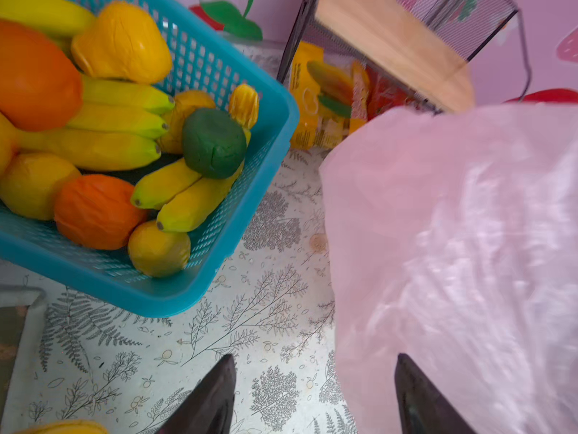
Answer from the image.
Q: Pick the item nearer the photo's right edge: the dark green fruit at (x=212, y=143) or the yellow pear? Answer in JSON.
A: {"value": "the dark green fruit"}
Q: From the camera's view, which side of the dark green fruit at (x=212, y=143) faces away from the yellow pear, right or left, so a sideways reach there won't hit the yellow pear? Answer in JSON.
A: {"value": "right"}
Q: Does the blue basket at (x=197, y=279) appear somewhere other than right of the photo's centre? Answer in JSON.
A: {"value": "yes"}
